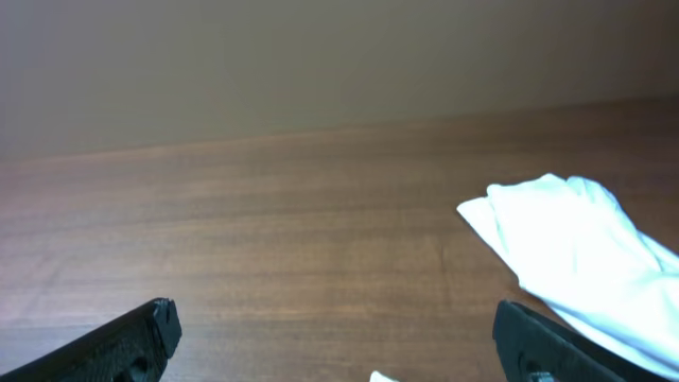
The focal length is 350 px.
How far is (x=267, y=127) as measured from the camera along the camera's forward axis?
24.41 inches

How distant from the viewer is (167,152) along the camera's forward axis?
2.067 ft

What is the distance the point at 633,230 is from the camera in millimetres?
327

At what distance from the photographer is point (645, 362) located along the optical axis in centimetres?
24.5

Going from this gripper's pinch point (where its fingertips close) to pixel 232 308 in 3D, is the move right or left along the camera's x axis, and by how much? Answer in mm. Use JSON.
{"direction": "left", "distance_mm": 99}

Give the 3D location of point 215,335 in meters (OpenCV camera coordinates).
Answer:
(-0.108, 0.131, 0.307)

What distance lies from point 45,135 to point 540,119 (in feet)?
2.932

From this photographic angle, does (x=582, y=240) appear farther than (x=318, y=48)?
No

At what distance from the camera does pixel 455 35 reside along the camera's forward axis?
0.514m

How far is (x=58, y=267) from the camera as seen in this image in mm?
407

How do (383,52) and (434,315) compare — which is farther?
(383,52)

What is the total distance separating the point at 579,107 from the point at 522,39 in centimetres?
16.6

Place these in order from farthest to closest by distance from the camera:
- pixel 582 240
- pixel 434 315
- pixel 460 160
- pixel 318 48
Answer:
pixel 318 48
pixel 460 160
pixel 582 240
pixel 434 315

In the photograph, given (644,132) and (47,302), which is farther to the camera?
(644,132)

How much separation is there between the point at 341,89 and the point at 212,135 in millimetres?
253

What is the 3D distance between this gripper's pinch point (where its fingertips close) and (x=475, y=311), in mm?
245

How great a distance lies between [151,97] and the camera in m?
0.593

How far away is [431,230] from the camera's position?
15.04 inches

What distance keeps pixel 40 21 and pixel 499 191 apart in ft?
2.315

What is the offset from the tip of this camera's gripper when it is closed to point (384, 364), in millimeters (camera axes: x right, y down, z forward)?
(38, 102, 174)

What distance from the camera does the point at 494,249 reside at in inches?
13.67

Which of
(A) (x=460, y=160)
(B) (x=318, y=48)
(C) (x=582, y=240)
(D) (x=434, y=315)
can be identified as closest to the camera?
(D) (x=434, y=315)

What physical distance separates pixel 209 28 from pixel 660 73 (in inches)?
27.88

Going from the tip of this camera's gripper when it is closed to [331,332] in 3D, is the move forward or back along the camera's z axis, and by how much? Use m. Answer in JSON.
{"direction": "forward", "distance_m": 0.202}

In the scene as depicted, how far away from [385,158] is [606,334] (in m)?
0.329

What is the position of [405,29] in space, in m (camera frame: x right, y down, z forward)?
(0.103, -0.239, 0.510)

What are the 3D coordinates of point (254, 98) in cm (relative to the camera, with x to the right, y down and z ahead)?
(-14.0, -15.6, 58.7)
